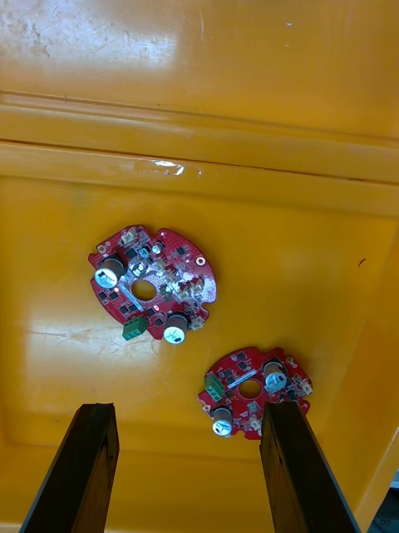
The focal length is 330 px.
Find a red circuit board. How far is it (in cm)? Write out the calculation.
Pixel: (232, 371)
Opposite edges: (209, 415), (298, 366)
Span in the image = √((298 - 209)² + (415 - 366)²) = 102 px
True span ≈ 8.8 cm
Distance from the camera = focal length · true span / span in the image = 330 · 8.8 / 102 = 28.5 cm
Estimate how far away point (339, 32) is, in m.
0.18
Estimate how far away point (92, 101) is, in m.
0.20
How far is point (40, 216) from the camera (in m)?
0.22
